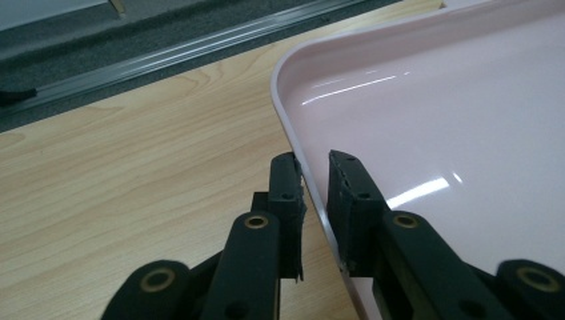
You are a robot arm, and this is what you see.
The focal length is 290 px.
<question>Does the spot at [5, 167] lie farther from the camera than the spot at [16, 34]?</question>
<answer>No</answer>
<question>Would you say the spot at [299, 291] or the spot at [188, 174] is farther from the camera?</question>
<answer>The spot at [188, 174]</answer>
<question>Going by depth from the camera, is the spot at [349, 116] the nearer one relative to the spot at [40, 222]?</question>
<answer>Yes</answer>
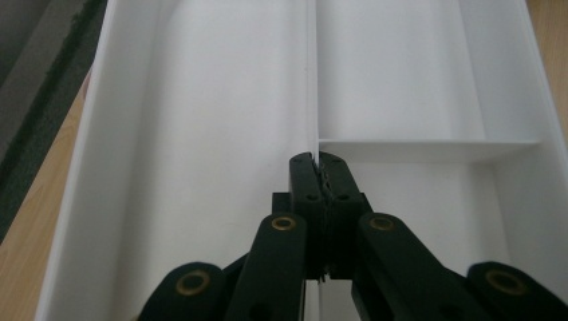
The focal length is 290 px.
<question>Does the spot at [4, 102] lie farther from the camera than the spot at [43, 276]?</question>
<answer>Yes</answer>
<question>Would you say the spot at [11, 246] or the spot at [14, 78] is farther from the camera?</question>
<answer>The spot at [14, 78]</answer>
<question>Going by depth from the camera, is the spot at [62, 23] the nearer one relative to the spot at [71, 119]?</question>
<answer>No</answer>
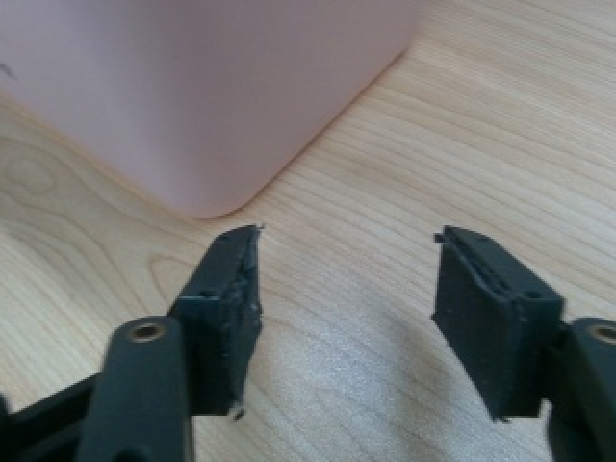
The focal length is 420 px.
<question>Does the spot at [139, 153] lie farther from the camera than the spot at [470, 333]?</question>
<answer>Yes</answer>
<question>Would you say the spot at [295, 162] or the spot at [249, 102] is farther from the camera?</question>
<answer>The spot at [295, 162]</answer>
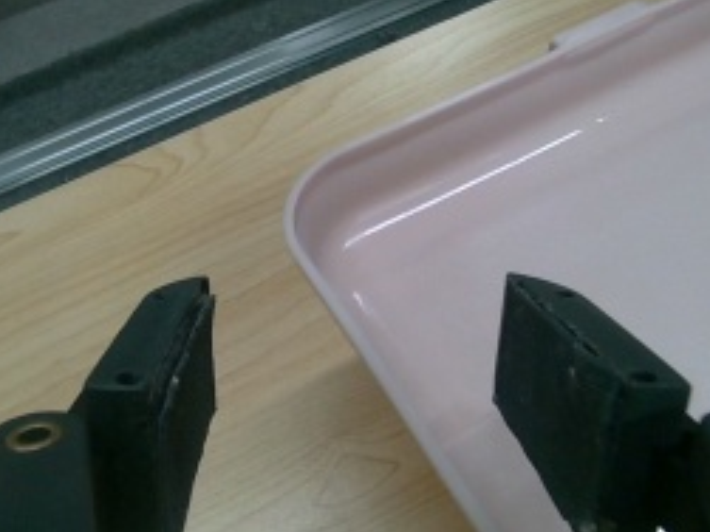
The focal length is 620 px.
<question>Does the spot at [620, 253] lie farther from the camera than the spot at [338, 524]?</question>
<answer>No</answer>
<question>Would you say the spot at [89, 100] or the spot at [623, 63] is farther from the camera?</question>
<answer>The spot at [89, 100]</answer>
